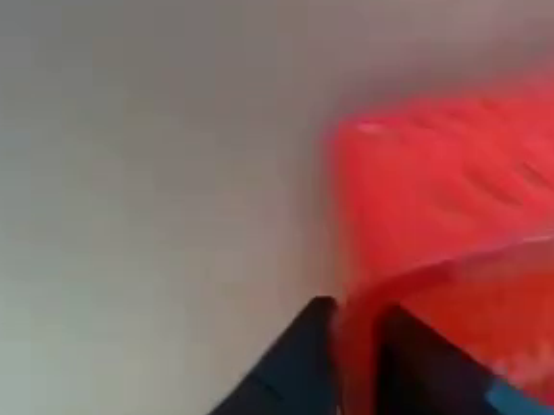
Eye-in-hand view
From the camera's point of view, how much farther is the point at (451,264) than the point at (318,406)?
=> 7.9 cm
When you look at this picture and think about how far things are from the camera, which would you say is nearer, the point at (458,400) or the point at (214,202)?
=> the point at (458,400)
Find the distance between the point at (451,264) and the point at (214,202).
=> 6.0 cm
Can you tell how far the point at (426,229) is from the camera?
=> 14.2 cm
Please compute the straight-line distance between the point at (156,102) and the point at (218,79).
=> 1.1 cm
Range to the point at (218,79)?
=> 10.9 cm
